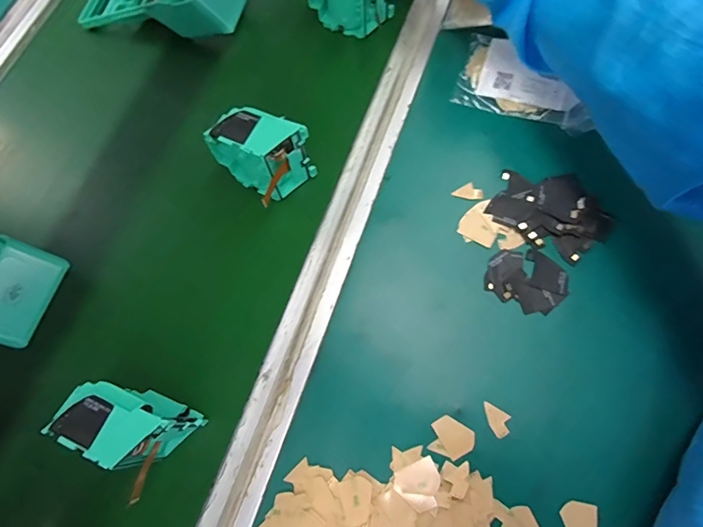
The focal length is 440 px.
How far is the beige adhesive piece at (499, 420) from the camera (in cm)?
32.5
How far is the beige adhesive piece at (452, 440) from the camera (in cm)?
32.4
